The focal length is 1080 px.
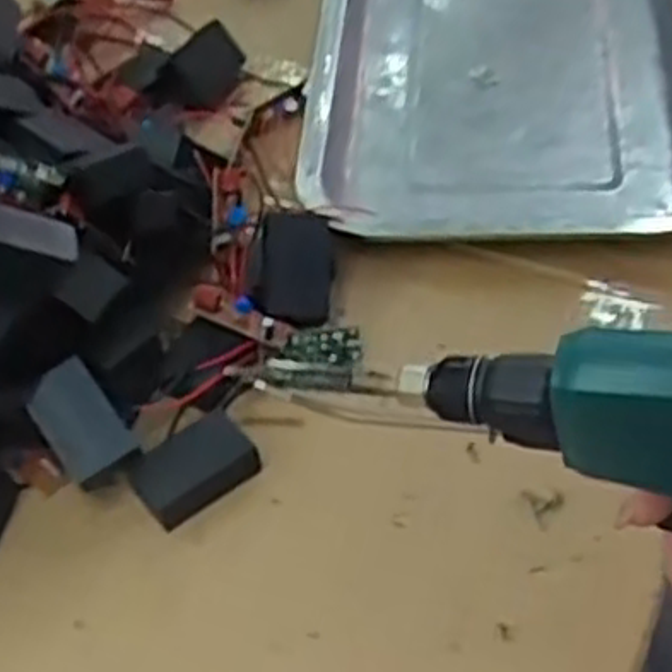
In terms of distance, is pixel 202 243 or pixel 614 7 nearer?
pixel 202 243

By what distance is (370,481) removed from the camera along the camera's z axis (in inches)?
17.17

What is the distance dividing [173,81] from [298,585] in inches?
12.18

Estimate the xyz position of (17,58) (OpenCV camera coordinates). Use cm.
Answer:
(-15.2, -13.2, 54.0)

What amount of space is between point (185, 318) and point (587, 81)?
268 mm

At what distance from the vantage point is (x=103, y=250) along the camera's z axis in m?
0.47

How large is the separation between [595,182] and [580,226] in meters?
0.05

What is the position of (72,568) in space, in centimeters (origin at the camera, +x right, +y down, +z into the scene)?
(-10.5, 9.3, 42.7)

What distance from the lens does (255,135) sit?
0.60m

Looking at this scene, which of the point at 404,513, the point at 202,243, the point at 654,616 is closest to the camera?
the point at 654,616

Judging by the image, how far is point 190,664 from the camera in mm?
391

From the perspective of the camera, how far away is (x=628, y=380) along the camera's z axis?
0.885 ft

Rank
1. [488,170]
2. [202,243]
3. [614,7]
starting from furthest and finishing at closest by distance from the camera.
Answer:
[614,7], [488,170], [202,243]

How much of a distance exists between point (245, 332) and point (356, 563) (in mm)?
116

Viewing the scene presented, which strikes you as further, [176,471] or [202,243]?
[202,243]

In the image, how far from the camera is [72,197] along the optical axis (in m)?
0.46

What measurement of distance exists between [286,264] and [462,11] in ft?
0.79

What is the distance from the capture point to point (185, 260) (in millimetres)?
502

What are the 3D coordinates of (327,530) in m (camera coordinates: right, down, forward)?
(-0.003, 0.078, 0.427)

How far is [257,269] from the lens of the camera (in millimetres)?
506

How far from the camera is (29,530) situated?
1.459 ft

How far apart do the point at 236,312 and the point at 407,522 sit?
4.79 inches

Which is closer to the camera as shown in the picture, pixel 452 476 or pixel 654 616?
pixel 654 616
